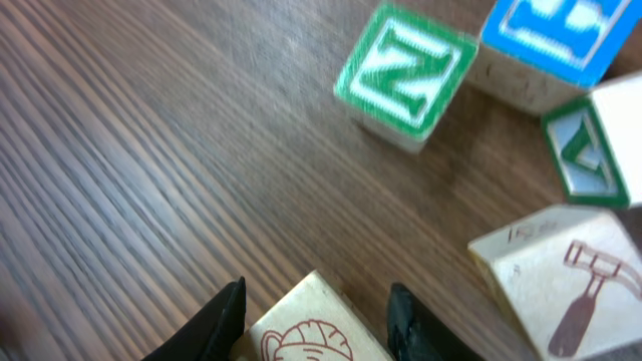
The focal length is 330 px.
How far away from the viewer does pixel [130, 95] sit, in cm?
About 15 centimeters.
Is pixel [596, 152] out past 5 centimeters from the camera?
Yes.
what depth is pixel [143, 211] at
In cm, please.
About 14 centimeters.
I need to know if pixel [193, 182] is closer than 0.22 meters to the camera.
Yes.
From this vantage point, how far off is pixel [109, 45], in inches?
About 6 inches.
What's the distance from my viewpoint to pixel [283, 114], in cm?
About 13 centimeters.
